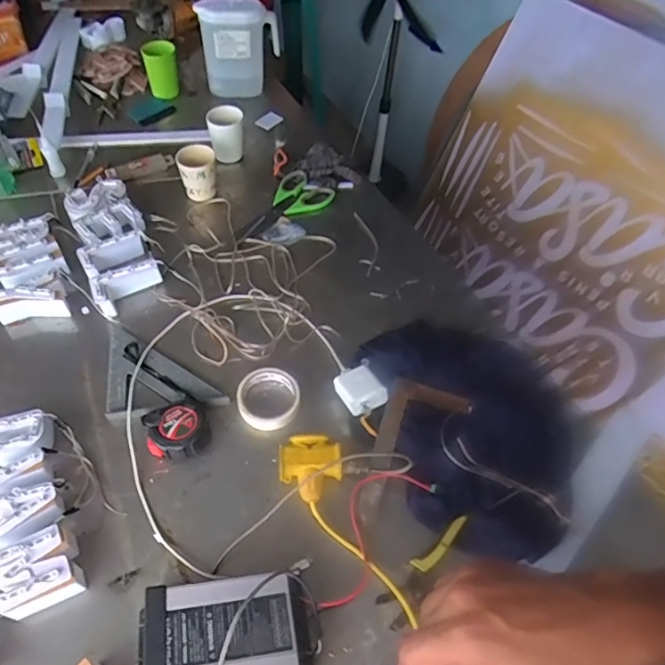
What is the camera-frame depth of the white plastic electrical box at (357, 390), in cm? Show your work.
Edges: (346, 369), (374, 410)
Real size parallel to the image plane ~ 6.9 cm
Size in pixels = sqrt((374 - 346)**2 + (410 - 369)**2) = 50 px
Focal length ~ 530 px
Distance = focal length * real size / size in pixels = 530 * 6.9 / 50 = 73.1 cm
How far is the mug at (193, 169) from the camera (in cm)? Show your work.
Edges: (196, 143), (196, 202)
Real size parallel to the image plane ~ 11.7 cm
Size in pixels = 202 - 143 = 59 px
Distance = focal length * real size / size in pixels = 530 * 11.7 / 59 = 105.1 cm
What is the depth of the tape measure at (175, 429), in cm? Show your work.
Edges: (146, 439), (208, 424)
Real size parallel to the image plane ~ 8.9 cm
Size in pixels = sqrt((208 - 146)**2 + (439 - 424)**2) = 64 px
Distance = focal length * real size / size in pixels = 530 * 8.9 / 64 = 73.7 cm
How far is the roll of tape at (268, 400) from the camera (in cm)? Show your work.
Edges: (268, 367), (268, 432)
Real size parallel to the image plane ~ 9.3 cm
Size in pixels = 432 - 367 = 65 px
Distance = focal length * real size / size in pixels = 530 * 9.3 / 65 = 75.8 cm
